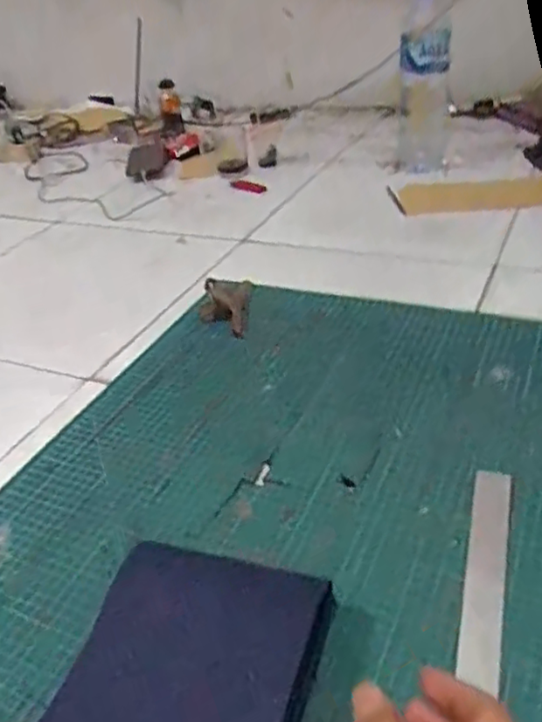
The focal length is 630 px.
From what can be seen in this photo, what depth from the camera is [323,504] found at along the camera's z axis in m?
0.551

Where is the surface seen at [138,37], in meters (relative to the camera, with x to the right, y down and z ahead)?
(-0.337, -0.825, 1.631)

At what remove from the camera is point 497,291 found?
820mm

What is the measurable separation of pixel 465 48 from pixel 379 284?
49.8 cm

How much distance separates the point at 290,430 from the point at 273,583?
199 mm

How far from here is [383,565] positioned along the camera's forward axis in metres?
0.492

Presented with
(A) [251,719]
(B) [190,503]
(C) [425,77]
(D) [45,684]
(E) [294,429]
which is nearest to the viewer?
(A) [251,719]

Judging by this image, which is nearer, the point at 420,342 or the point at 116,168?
the point at 420,342

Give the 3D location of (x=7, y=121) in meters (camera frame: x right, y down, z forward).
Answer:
(-0.682, -0.619, 1.656)

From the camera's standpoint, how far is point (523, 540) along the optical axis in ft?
1.618

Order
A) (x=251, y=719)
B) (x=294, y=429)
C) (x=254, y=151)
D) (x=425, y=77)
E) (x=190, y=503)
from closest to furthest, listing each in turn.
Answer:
1. (x=251, y=719)
2. (x=190, y=503)
3. (x=294, y=429)
4. (x=425, y=77)
5. (x=254, y=151)

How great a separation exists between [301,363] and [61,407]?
0.276m

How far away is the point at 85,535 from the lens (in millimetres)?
552

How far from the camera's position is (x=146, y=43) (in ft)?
5.500

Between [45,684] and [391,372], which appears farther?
[391,372]

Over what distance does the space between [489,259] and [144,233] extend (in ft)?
1.976

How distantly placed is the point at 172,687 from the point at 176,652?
0.076 ft

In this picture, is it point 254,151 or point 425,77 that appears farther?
point 254,151

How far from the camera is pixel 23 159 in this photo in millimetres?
1513

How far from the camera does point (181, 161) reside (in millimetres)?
1348

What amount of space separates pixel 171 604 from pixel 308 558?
0.115 meters

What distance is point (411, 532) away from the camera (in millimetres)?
516

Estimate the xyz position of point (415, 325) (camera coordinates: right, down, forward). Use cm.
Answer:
(17.4, -4.3, 75.8)
